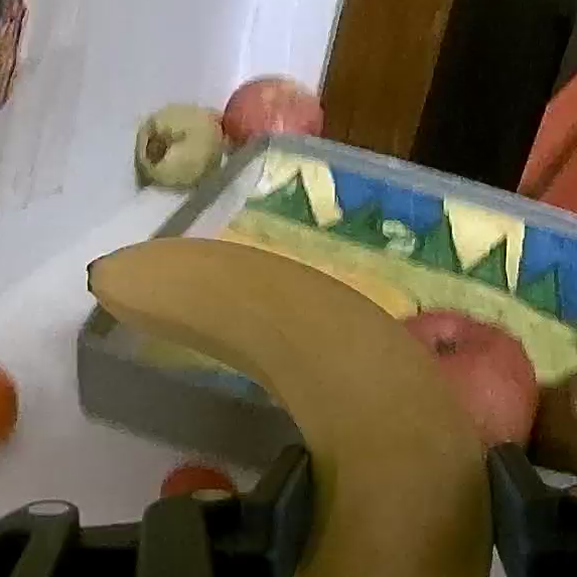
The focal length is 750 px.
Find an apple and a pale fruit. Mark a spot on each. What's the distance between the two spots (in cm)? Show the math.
Apple: pixel (271, 106), depth: about 47.8 cm
Pale fruit: pixel (175, 146), depth: about 41.6 cm
Offset across the image: about 5.9 cm
Depth offset = 47.8 - 41.6 = 6.2 cm
Total distance = sqrt(offset across the image^2 + depth offset^2) = sqrt(5.9^2 + 6.2^2) = 8.6 cm
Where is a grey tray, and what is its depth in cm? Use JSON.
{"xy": [180, 403], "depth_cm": 25.2}
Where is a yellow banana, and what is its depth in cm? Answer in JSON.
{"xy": [351, 388], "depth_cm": 15.0}
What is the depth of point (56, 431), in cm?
25.3
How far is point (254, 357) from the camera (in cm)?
16.0
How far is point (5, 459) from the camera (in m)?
0.23
